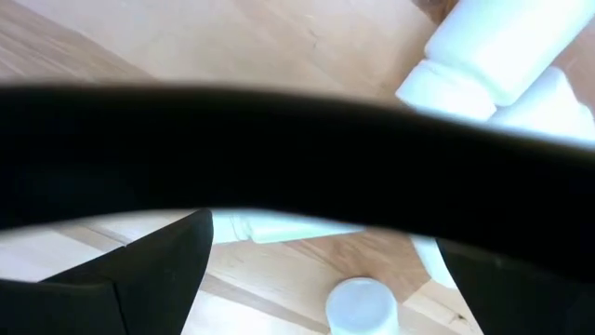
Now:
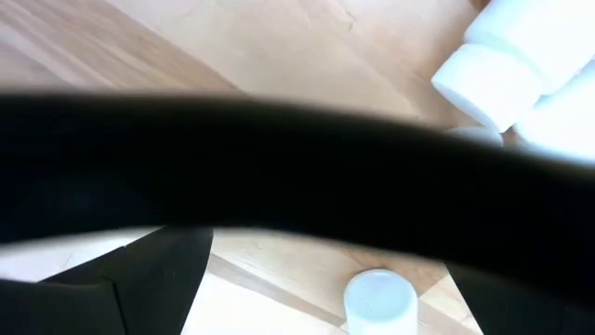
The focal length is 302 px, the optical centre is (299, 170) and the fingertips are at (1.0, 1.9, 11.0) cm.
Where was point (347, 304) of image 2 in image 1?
[329, 315]
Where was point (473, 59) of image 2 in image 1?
[431, 75]
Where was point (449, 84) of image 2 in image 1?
[412, 98]
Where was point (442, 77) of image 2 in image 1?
[406, 91]
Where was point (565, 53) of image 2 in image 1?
[516, 68]
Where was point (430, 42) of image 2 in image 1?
[394, 57]
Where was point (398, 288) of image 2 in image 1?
[378, 296]
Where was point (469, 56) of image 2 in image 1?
[426, 72]
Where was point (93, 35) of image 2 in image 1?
[60, 63]
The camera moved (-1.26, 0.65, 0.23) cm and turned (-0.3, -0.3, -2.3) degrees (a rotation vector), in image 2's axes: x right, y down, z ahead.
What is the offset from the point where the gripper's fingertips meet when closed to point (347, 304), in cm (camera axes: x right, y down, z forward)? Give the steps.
Match in image 1: (329, 315)
Lens distortion: small
Corrected for the turn = (329, 315) rotated by (0.3, 0.3, 2.3) degrees = (325, 314)
Parallax in x = 325 - 347 = -22 px
Pixels from centre = 325 - 299 = 26 px
Depth = (focal length * move right - pixels from centre * move ahead) / parallax = (302 * (-1.26) - 26 * 0.23) / (-22) = (-380.52 - 5.98) / (-22) = -386.5 / (-22) = 17.6 cm
Right of the camera = (x - centre x) * depth / focal length = (347 - 299) * 17.6 / 302 = 2.8 cm
Down from the camera = (y - centre y) * depth / focal length = (304 - 170) * 17.6 / 302 = 7.8 cm
From the fingertips = (right, down, depth) - fingertips = (2.8, 7.8, 17.6) - (1.0, 1.9, 11.0) = (1.8, 5.9, 6.6) cm
Is that point where the fingertips would close? no
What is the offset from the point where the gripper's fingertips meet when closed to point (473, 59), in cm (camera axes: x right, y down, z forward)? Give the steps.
Match in image 1: (431, 75)
Lens distortion: small
Corrected for the turn = (431, 75) rotated by (0.3, 0.3, 2.3) degrees = (437, 78)
Parallax in x = 437 - 473 = -36 px
Pixels from centre = 437 - 299 = 138 px
Depth = (focal length * move right - pixels from centre * move ahead) / parallax = (302 * (-1.26) - 138 * 0.23) / (-36) = (-380.52 - 31.74) / (-36) = -412.26 / (-36) = 11.5 cm
Right of the camera = (x - centre x) * depth / focal length = (473 - 299) * 11.5 / 302 = 6.6 cm
Down from the camera = (y - centre y) * depth / focal length = (59 - 170) * 11.5 / 302 = -4.2 cm
From the fingertips = (right, down, depth) - fingertips = (6.6, -4.2, 11.5) - (1.0, 1.9, 11.0) = (5.6, -6.1, 0.5) cm
Is that point where the fingertips would close? no
